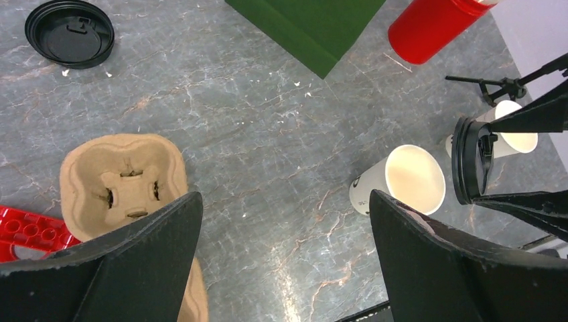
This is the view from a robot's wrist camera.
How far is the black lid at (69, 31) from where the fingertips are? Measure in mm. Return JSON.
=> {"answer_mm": 398}
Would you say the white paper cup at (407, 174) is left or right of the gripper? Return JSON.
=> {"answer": "right"}
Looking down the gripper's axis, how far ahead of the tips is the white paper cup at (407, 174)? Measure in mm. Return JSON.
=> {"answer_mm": 162}
